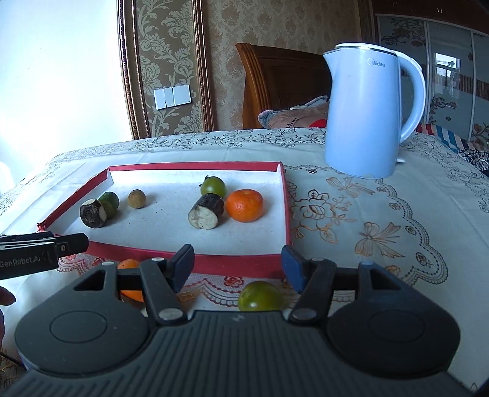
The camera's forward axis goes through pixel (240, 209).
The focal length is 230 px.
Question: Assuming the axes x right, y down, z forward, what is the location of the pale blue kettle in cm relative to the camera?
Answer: (21.2, -10.0, 32.7)

